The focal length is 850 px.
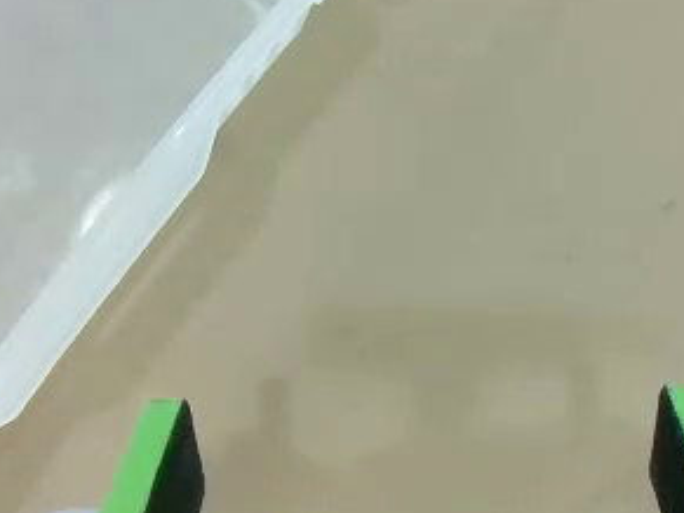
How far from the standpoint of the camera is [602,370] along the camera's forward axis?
269 millimetres

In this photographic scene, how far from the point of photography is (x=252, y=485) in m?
0.260

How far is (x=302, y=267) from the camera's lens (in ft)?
0.864

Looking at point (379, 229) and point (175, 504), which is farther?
point (379, 229)

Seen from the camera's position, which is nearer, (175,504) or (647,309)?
(175,504)

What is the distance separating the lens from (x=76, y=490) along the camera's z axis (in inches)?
10.07

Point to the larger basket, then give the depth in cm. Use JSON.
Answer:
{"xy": [132, 224], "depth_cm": 18.8}

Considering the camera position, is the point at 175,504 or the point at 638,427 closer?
the point at 175,504

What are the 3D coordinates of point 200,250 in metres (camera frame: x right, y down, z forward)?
(-0.043, -0.001, 0.262)

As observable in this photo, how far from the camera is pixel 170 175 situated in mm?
190

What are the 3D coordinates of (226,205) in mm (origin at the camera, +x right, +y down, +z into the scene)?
(-36, -15, 263)

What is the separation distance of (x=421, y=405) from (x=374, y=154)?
0.263ft

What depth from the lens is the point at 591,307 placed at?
0.269 metres

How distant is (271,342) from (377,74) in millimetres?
90

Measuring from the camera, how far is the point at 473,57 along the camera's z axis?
27.0 centimetres

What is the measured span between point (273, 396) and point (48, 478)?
7.7cm

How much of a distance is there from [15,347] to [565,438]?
0.171 metres

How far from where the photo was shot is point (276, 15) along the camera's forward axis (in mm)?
193
